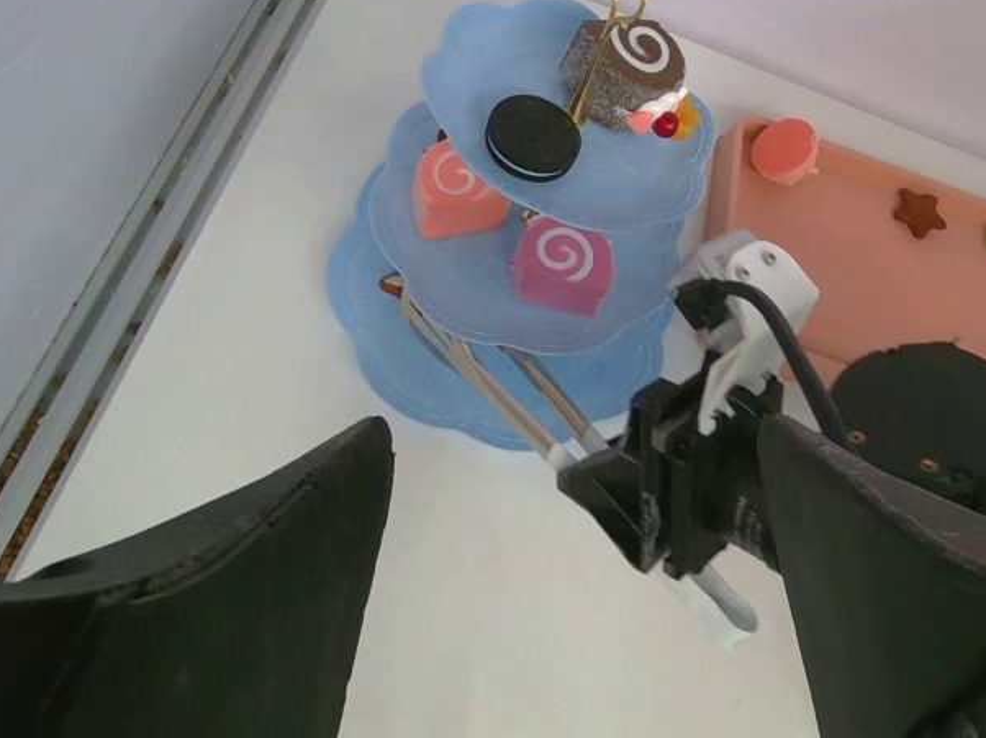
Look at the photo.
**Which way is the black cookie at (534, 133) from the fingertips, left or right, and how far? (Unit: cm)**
2.1 left

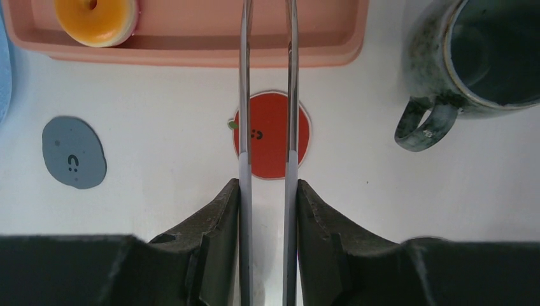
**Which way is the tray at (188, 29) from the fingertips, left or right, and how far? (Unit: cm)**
7.6 left

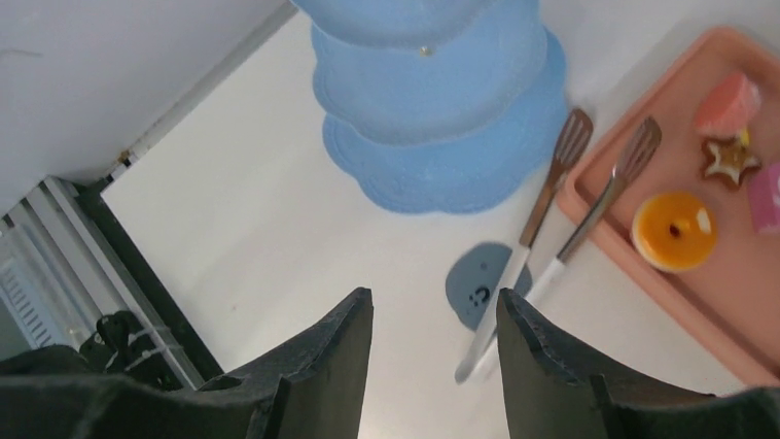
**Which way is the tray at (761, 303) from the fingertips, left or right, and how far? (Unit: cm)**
28.2 right

